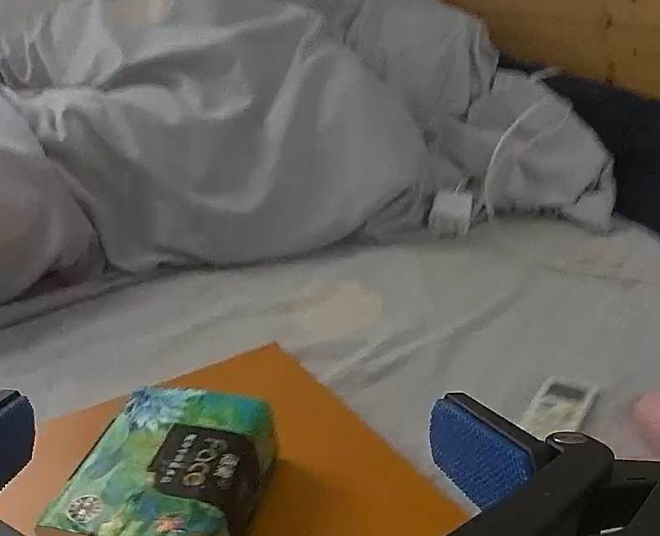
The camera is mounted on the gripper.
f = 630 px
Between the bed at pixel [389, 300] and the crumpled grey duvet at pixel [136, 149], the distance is 0.357 m.
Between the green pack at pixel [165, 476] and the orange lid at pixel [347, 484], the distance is 0.116 m.
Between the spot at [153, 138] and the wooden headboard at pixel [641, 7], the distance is 0.850 m.
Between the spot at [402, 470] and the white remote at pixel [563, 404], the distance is 0.166 m.
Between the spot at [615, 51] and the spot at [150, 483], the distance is 1.071 m.
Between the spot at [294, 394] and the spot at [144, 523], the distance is 0.188 m.
